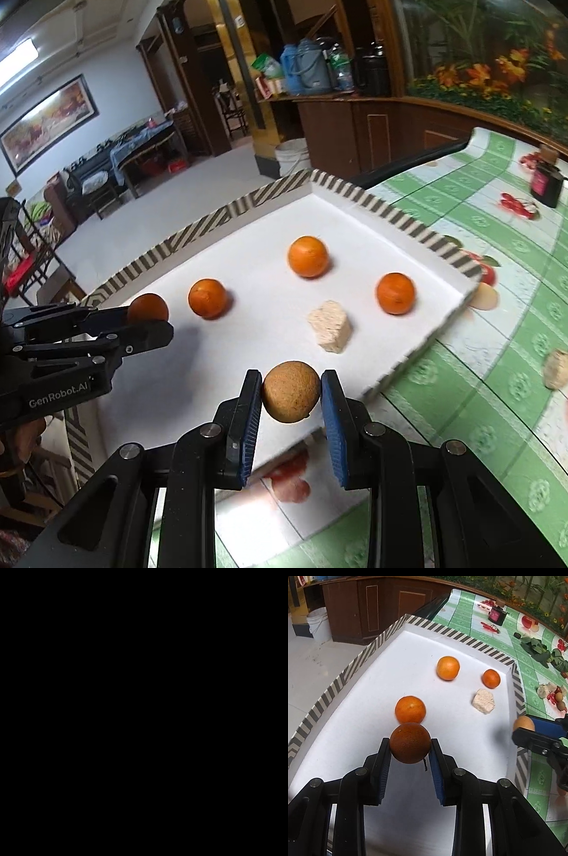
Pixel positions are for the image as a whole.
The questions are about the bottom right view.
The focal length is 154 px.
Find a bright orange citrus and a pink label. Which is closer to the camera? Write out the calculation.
Bright orange citrus: at (410, 710), depth ≈ 15.0 cm
Pink label: at (497, 614), depth ≈ 38.3 cm
Compare the depths: 15.0 < 38.3
Closer: bright orange citrus
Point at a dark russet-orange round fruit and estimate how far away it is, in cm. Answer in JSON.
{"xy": [410, 742], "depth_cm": 10.3}
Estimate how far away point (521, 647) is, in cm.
34.5
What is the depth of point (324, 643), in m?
1.469
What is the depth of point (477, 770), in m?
0.149
